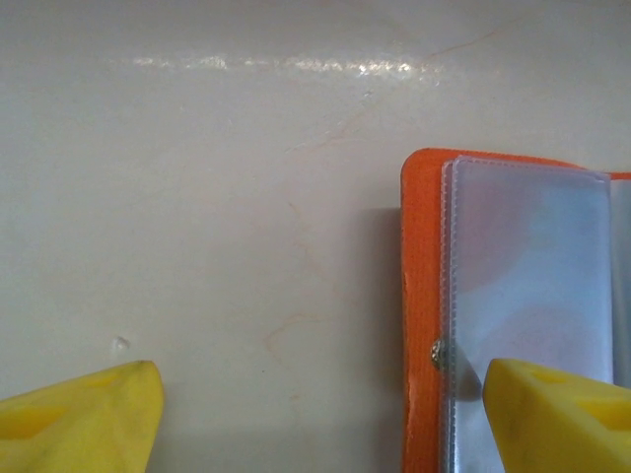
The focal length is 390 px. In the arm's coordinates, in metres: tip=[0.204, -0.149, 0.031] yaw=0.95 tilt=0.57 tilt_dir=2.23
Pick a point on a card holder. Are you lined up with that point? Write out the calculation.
Card holder: at (526, 227)
Where the gripper would land: (311, 364)
Error right in the image ≈ 0.054 m
Error up in the image ≈ 0.036 m
Image right, in the arm's axes = (cos(yaw), sin(yaw)) = (cos(0.95), sin(0.95)) = (0.582, 0.813)
Image up, in the arm's axes = (-sin(yaw), cos(yaw)) = (-0.813, 0.582)
Move = error right × image right + error up × image up = 0.054 × (0.582, 0.813) + 0.036 × (-0.813, 0.582) = (0.002, 0.065) m
Target = tip + move = (0.204, -0.149) + (0.002, 0.065) = (0.206, -0.084) m
Length of the move = √(0.002² + 0.065²) = 0.065 m
Lined up (within 0.02 m)? 0.065 ≥ 0.02, so no
